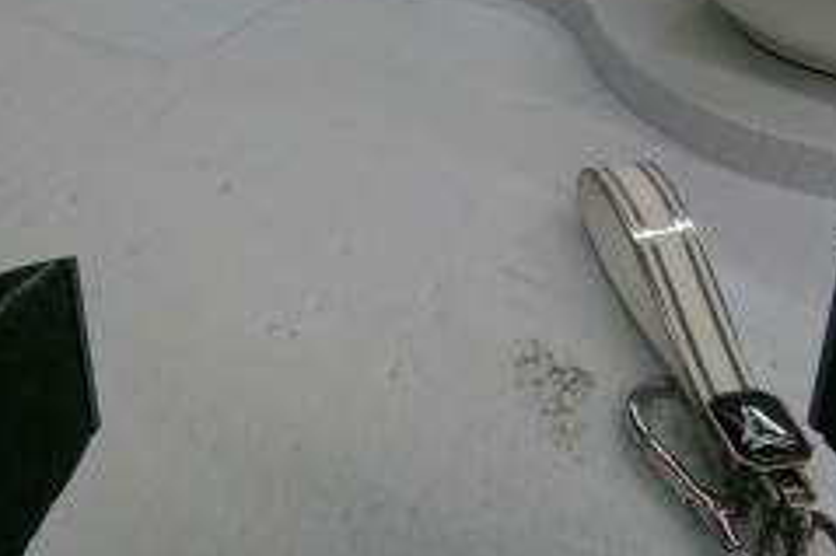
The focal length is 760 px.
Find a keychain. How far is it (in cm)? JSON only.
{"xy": [760, 515], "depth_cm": 14.1}
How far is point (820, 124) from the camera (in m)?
0.21
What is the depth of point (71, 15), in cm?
29.4
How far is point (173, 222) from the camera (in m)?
0.21
